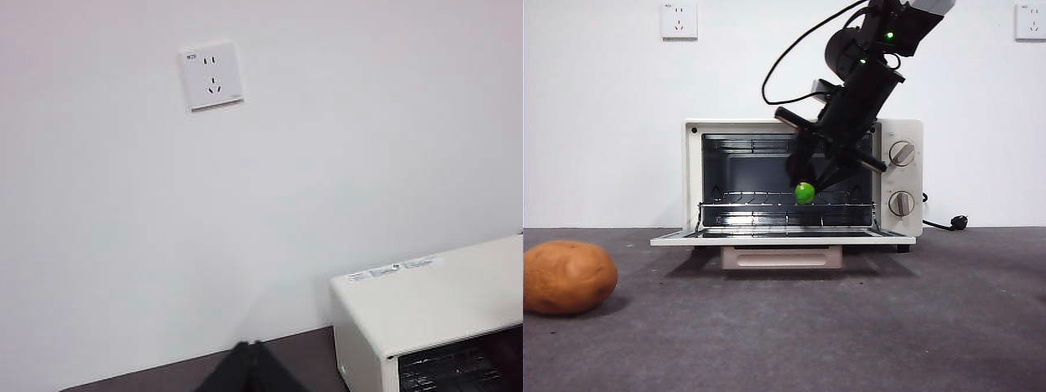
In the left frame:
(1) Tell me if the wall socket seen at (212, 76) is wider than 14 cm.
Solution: nope
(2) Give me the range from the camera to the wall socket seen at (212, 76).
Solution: 83.1 cm
